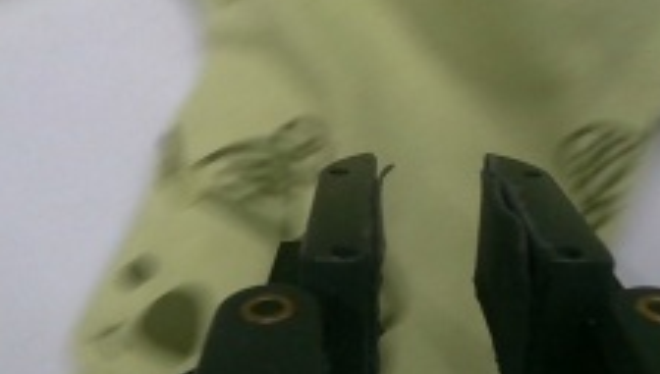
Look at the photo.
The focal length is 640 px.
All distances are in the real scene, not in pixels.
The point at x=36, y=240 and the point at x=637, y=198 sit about 136 millimetres from each other.
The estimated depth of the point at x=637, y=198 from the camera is 136 millimetres.
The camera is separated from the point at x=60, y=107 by 161 millimetres.
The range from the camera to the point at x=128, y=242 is 144 millimetres.
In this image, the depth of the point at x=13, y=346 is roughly 145 millimetres.
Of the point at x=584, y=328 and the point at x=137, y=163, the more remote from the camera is the point at x=137, y=163.
